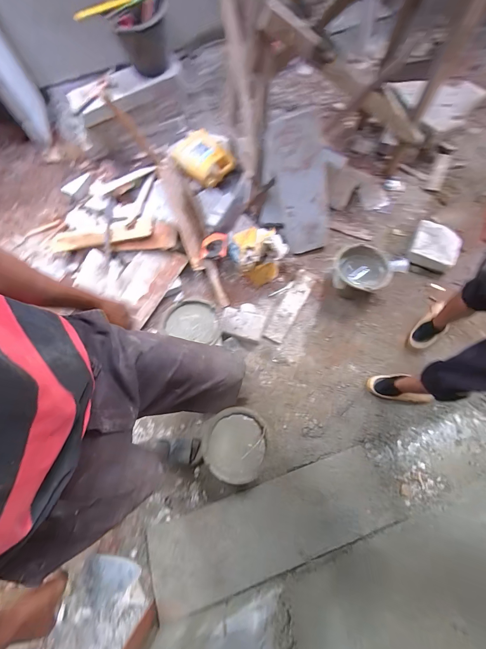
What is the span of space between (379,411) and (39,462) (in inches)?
51.60

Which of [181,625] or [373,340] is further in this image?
[373,340]

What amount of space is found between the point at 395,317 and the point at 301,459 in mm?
839

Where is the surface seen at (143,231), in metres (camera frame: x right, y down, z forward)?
(-0.528, -0.491, 1.581)

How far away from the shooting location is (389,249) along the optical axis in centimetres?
167.1

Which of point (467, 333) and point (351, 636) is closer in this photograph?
point (351, 636)

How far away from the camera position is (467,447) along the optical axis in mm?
1269

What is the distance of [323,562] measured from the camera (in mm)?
1085

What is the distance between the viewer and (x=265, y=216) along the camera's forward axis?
168.0cm

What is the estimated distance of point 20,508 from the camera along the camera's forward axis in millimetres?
295

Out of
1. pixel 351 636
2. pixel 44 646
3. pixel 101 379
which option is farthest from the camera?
pixel 44 646

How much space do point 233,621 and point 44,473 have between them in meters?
1.031

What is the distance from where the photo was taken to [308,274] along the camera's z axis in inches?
63.06

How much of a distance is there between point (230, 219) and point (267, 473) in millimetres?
1284

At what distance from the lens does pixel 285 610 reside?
0.895 m

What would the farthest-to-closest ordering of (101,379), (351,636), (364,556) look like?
(364,556) > (351,636) > (101,379)

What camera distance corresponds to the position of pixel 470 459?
125.1 cm

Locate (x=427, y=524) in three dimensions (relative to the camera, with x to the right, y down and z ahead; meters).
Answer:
(0.660, 0.716, 1.071)

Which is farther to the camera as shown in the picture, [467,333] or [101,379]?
[467,333]

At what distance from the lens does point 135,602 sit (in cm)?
115.2

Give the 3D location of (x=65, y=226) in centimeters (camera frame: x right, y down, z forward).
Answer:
(-103.3, -57.0, 174.1)

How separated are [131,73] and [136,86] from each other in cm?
6.2

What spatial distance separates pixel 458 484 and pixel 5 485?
60.44 inches
